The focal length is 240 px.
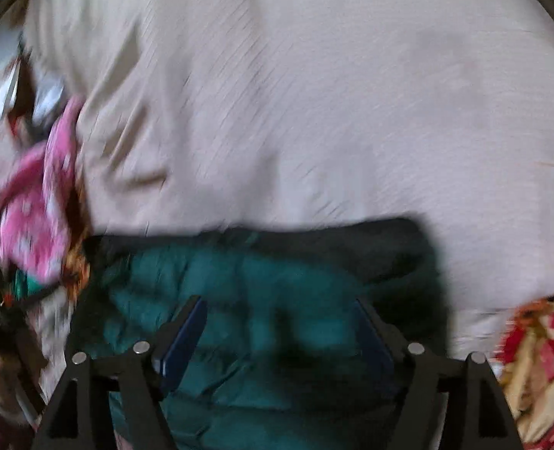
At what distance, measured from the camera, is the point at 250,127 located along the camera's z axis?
0.776 ft

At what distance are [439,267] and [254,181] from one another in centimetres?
21.1

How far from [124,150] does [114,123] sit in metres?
0.073

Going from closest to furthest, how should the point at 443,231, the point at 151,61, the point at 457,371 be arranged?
the point at 457,371, the point at 443,231, the point at 151,61

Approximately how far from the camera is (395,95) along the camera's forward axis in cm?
19.2

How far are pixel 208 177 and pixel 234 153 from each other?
4.1 cm

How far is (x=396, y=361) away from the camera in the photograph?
6.5 centimetres

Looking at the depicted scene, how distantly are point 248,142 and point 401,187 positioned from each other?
16.4 cm

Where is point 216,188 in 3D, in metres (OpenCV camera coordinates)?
(-0.068, -0.042, 0.257)

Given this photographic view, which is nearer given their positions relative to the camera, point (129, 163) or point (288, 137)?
point (288, 137)

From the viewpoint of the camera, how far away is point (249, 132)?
0.780 feet

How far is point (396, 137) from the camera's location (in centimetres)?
20.1

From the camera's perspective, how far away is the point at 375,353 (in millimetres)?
79

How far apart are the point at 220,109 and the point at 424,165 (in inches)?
8.66

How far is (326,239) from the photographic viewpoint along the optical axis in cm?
24.0

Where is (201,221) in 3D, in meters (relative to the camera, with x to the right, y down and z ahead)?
(-0.092, -0.005, 0.279)

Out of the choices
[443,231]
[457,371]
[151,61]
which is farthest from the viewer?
[151,61]

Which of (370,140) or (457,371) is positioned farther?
(370,140)

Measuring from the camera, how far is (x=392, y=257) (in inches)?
7.88

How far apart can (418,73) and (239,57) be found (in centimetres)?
19.4

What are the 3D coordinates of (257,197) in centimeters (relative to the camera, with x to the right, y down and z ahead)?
(-2.1, -3.0, 25.3)

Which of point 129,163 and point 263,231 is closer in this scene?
point 263,231

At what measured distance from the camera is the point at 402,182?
20.5 centimetres
